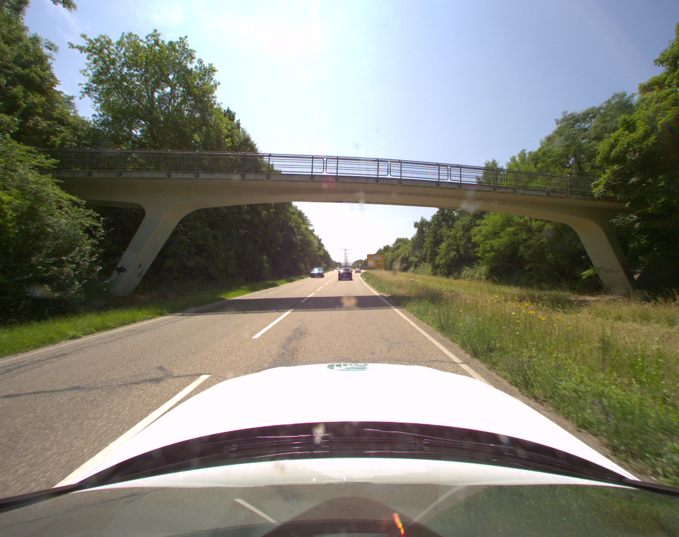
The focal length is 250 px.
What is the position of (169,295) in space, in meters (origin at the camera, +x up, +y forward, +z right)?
(-1.61, 14.85, -10.19)

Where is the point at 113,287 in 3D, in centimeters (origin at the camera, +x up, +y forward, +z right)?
(-84, 1035, -942)

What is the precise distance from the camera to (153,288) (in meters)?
15.0

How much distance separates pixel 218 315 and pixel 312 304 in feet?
11.9

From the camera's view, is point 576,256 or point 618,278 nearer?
point 618,278

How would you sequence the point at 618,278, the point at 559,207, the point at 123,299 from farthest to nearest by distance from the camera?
the point at 618,278 → the point at 559,207 → the point at 123,299

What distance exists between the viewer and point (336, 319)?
292 inches

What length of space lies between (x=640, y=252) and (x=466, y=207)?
8444mm

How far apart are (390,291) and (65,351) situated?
14.1m

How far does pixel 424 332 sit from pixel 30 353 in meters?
7.78

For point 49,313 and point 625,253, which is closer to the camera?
point 49,313

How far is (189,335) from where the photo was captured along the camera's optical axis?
5.79 metres

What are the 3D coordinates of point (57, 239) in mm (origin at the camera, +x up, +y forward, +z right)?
(927, 8762, -9890)

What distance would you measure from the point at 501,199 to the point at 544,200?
2.53m

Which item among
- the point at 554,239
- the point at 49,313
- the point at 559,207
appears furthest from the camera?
the point at 554,239

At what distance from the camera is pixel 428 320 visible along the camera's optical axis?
686cm

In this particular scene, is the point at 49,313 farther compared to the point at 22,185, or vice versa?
the point at 49,313

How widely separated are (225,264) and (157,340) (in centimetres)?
1859

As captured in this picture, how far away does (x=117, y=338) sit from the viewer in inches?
229

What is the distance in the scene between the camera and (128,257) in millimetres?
15524

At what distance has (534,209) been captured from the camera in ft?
50.8

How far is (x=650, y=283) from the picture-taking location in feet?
52.9

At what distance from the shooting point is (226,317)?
818 cm
